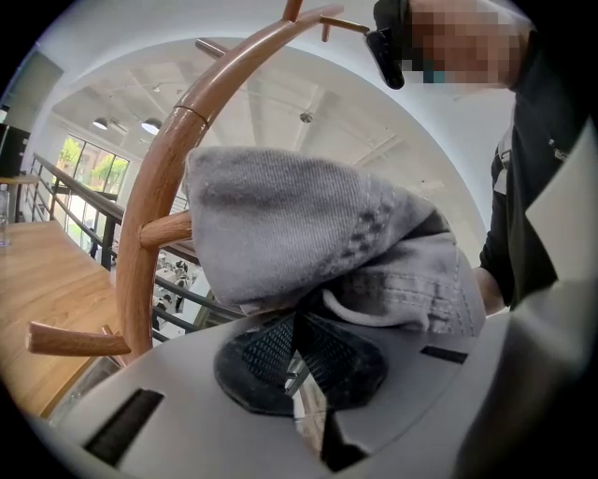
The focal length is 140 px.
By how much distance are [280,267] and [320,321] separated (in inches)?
1.73

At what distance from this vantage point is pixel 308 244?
3.33 inches

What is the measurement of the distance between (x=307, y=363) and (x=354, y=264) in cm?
8.3

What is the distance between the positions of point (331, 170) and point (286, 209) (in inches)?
1.40

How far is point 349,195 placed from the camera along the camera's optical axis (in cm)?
8.1

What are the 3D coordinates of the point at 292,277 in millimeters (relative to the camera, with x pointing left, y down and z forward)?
(4, 25, 86)

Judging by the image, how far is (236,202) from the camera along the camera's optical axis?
0.274ft

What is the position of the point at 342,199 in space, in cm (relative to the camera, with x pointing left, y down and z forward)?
(-2.6, -2.3, 8.1)

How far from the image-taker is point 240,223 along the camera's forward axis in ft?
0.29

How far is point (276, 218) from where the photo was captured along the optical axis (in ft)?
0.28

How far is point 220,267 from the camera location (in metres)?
0.09

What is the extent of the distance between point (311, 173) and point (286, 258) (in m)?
0.05

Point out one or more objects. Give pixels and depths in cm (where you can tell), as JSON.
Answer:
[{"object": "curved pole", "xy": [154, 201]}, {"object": "cap", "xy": [308, 225], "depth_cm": 8.5}]

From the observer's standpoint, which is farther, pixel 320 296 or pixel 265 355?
pixel 320 296

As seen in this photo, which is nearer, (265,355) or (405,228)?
(265,355)

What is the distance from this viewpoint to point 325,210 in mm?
83

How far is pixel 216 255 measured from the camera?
0.09 metres
